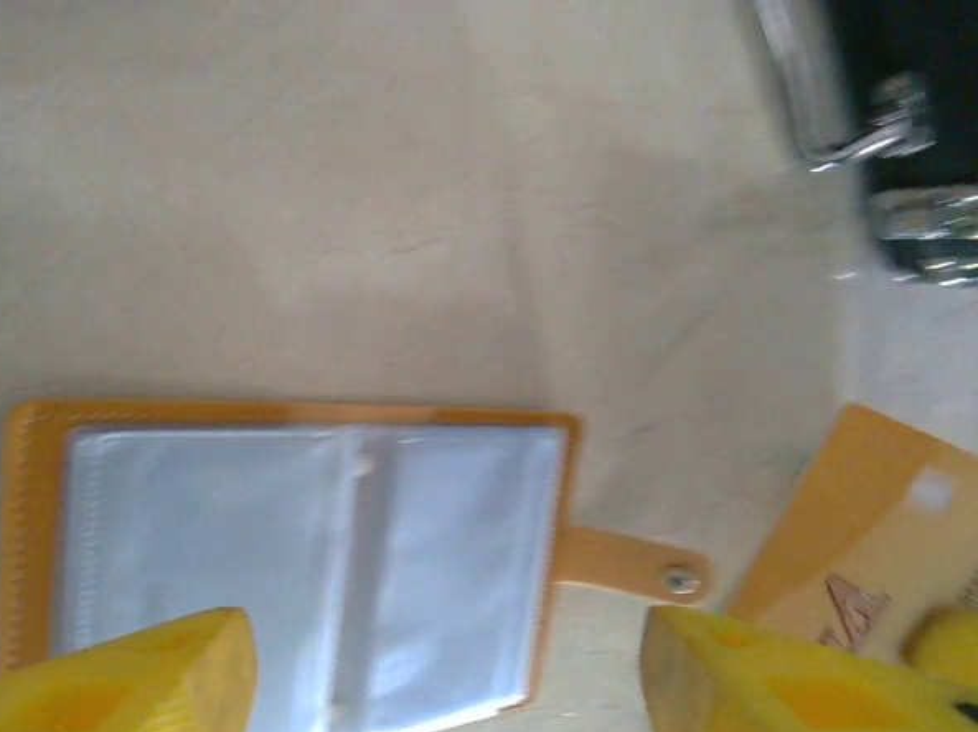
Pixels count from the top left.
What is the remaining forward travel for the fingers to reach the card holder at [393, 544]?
0.075m along the approach axis.
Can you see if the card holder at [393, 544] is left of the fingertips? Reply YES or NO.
YES.
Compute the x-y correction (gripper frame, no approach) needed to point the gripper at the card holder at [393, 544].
It's 0.014m to the left and 0.042m down in the gripper's frame.
